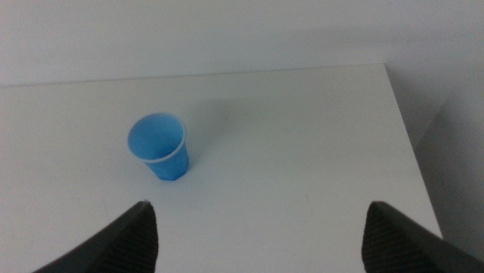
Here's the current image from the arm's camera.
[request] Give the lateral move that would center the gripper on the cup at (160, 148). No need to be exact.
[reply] It comes to 12 centimeters to the left.
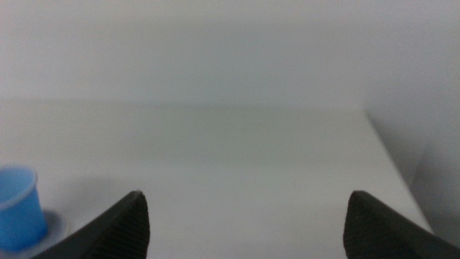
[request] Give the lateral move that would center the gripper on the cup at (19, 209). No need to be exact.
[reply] It comes to 22 centimeters to the left.
